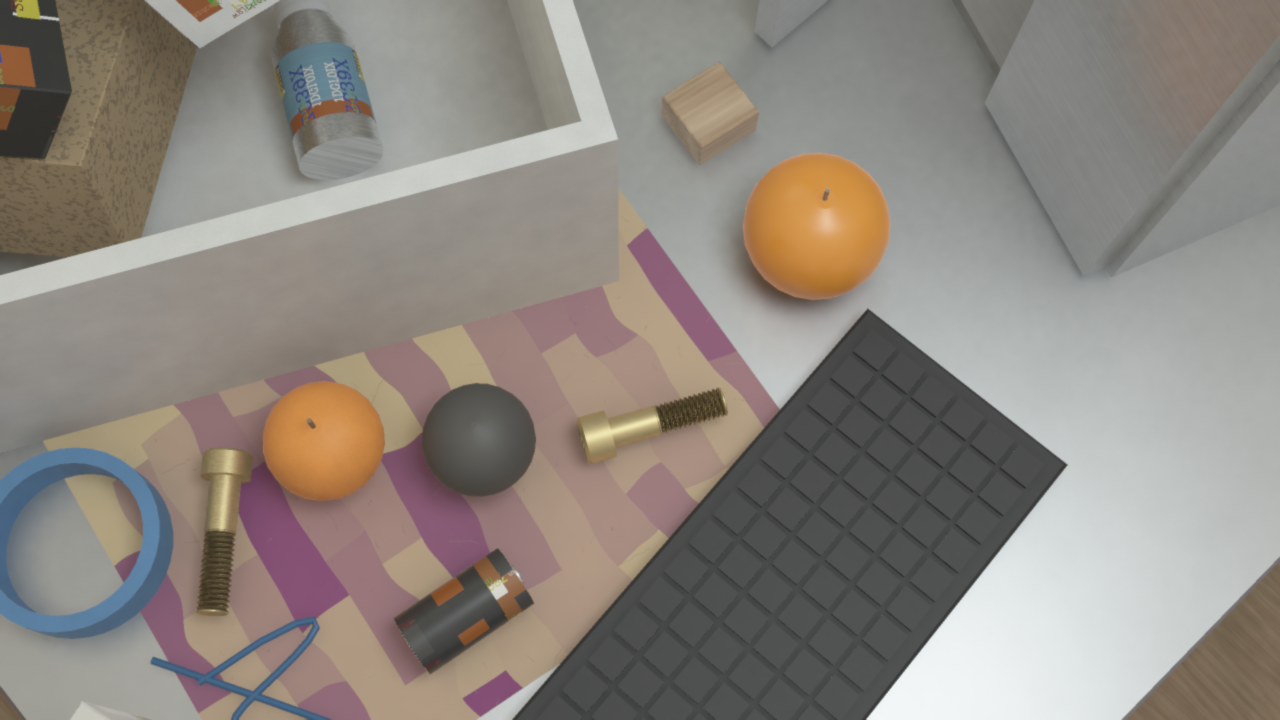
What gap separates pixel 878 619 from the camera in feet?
2.407

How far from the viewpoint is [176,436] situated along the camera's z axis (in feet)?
2.544

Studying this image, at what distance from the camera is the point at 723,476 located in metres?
0.760

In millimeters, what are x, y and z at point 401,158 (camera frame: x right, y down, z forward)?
(-131, -111, 823)

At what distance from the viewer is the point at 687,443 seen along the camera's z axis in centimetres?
77.7

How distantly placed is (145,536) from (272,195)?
19.8cm

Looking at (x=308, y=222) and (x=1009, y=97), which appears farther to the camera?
(x=1009, y=97)

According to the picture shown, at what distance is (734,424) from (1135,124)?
246 millimetres

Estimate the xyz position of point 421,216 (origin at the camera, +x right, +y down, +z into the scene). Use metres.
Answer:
(-0.096, -0.063, 0.657)

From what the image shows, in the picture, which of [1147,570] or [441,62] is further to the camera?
[441,62]

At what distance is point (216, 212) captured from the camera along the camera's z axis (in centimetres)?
81.1

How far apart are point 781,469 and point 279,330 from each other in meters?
0.259

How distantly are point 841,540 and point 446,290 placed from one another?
0.233 meters

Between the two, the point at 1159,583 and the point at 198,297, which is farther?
the point at 1159,583

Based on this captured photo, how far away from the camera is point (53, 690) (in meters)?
0.735

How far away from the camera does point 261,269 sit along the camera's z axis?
2.164 feet

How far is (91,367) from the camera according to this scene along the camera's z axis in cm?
70.5

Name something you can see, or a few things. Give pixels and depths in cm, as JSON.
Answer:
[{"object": "bolt", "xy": [645, 423], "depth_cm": 76.0}, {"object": "bottle", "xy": [323, 92], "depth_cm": 78.4}]
